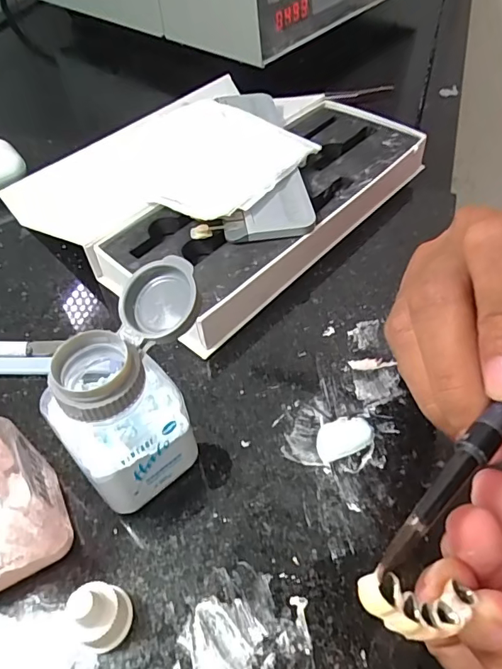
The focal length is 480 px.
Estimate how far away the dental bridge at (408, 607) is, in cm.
11.3
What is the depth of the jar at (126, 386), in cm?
17.8
